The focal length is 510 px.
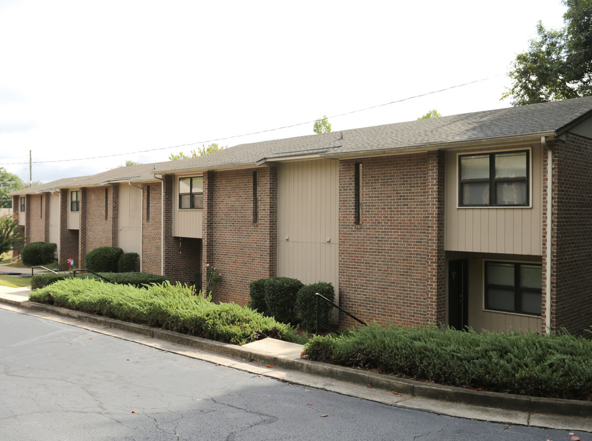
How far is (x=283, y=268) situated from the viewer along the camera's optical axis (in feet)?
54.4

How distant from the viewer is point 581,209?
1159cm

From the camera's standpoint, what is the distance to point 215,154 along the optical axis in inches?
846

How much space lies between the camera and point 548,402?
671 cm

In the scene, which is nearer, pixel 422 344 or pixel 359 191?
pixel 422 344

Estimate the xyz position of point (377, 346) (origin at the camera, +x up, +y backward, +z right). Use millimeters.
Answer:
(-2131, -8641, 1379)

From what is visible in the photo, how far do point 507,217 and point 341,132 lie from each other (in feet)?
25.1

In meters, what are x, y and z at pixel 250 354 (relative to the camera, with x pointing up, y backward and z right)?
(-2.68, -10.20, -0.92)

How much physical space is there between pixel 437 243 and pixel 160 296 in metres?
7.29

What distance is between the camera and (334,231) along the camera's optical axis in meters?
15.0

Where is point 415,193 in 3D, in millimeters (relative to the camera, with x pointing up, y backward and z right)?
(668, -12797, 2995)

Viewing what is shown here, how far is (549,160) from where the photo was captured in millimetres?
10594

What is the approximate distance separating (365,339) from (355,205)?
5698 millimetres

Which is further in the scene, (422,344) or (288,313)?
(288,313)

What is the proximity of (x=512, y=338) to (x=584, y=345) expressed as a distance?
99 cm

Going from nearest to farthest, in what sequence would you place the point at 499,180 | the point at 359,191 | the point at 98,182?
the point at 499,180 → the point at 359,191 → the point at 98,182

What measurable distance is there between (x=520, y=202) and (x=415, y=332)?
4553mm

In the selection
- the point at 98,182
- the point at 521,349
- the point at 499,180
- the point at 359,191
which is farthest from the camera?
the point at 98,182

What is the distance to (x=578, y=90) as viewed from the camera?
2559 cm

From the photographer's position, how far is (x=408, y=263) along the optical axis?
12844 millimetres

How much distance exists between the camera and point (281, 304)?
14.9 meters

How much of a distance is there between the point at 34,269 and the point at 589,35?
32807 millimetres

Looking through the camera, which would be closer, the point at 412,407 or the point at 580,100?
the point at 412,407
